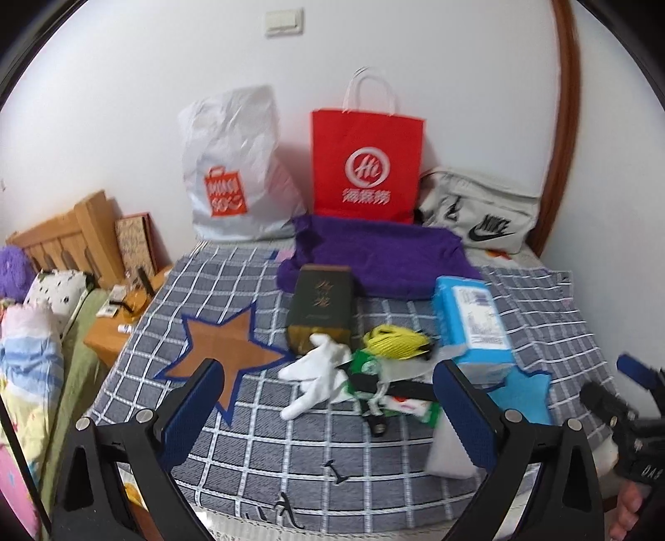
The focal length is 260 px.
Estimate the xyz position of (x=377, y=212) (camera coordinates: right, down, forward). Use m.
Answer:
(0.107, -0.171, 0.540)

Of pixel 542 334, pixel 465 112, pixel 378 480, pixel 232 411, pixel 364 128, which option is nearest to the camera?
pixel 378 480

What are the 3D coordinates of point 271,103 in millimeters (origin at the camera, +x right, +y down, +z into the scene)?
(-100, -327, 356)

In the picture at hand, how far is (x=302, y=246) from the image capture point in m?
0.47

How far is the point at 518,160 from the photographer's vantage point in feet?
1.70

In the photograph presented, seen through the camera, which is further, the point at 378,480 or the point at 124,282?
the point at 124,282

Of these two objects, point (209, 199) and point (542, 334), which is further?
point (209, 199)

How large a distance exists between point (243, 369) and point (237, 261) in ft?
0.81

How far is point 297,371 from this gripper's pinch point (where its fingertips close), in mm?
158

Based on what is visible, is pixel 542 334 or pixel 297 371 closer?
pixel 297 371

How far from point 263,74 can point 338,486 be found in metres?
0.76

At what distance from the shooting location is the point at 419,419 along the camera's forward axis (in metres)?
0.26

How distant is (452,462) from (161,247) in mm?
955

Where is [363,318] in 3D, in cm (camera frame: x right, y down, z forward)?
(5.3, 4.4, 38.1)

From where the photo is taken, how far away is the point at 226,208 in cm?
45.6

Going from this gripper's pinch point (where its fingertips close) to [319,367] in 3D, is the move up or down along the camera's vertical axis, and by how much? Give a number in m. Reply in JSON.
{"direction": "down", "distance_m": 0.048}

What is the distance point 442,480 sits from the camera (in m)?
0.20

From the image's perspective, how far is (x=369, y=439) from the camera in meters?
0.24

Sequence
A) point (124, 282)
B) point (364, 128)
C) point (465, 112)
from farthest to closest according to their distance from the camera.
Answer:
point (124, 282)
point (465, 112)
point (364, 128)

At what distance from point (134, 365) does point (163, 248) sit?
609 mm

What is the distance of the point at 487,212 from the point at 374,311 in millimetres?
381

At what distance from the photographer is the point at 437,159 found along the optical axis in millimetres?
558

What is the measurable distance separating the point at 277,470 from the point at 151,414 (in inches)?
8.44

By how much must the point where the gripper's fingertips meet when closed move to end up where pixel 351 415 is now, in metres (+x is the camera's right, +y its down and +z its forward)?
(0.026, 0.110, 0.136)

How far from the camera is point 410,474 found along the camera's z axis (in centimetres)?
21.1

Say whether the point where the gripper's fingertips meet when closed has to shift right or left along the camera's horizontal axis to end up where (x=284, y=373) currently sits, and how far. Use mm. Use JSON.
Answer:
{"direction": "left", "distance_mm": 52}

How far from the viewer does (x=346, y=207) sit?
0.54 meters
